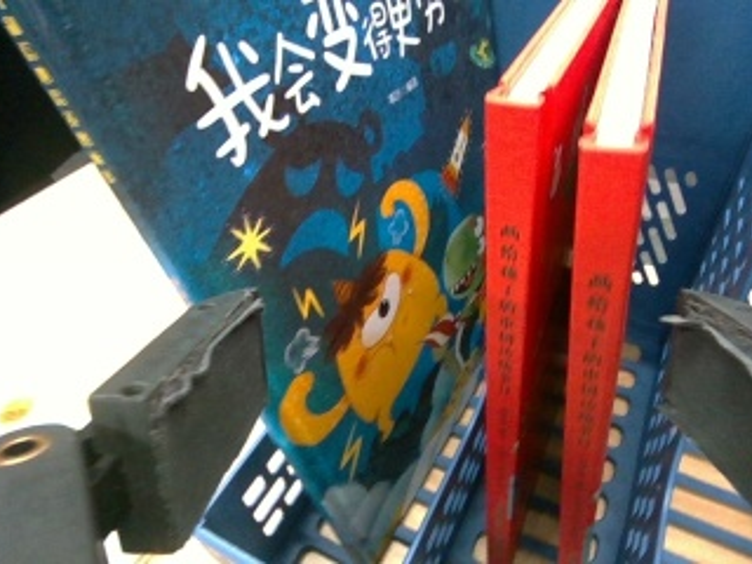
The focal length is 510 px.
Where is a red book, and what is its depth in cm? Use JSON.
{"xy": [619, 132], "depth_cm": 8.6}
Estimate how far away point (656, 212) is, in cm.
30.0
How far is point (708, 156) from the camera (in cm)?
26.7
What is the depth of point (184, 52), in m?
0.129
